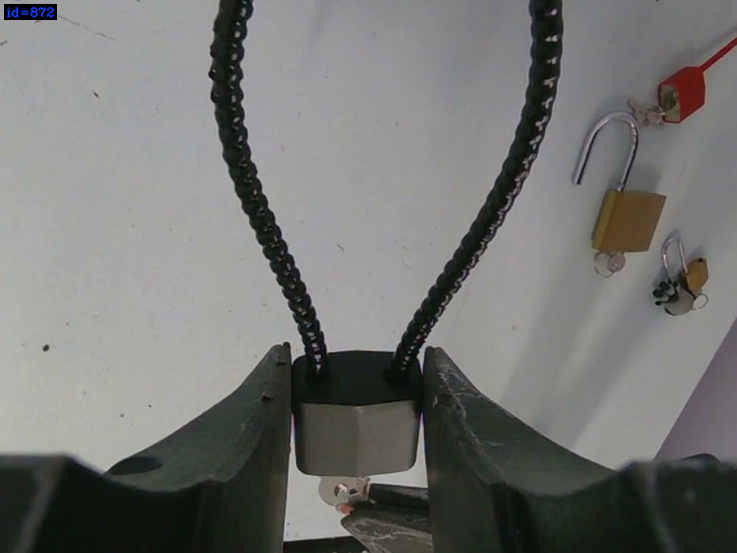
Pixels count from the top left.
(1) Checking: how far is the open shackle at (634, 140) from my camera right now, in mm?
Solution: About 448 mm.
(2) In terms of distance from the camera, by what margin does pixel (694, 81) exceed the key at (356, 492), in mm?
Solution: About 246 mm.
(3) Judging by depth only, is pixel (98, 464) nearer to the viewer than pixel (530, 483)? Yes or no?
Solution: No.
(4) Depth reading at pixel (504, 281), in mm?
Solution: About 443 mm.
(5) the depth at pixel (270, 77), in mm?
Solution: About 297 mm.
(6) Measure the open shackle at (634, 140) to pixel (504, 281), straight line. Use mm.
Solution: About 154 mm.
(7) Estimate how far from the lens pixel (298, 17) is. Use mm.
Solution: About 292 mm.
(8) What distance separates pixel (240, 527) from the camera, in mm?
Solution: About 73 mm.
